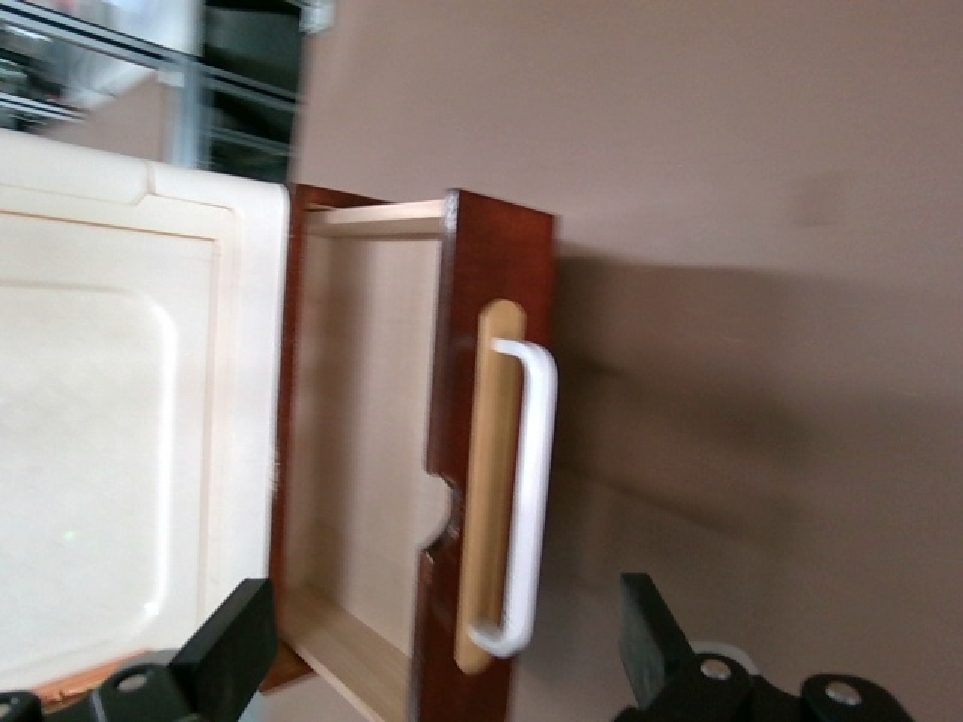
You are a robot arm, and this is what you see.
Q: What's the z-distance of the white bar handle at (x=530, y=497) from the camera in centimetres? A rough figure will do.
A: 32
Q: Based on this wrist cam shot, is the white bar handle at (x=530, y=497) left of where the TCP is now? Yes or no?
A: No.
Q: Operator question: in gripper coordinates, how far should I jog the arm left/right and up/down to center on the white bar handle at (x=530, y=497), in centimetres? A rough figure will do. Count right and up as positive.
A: 4, -4
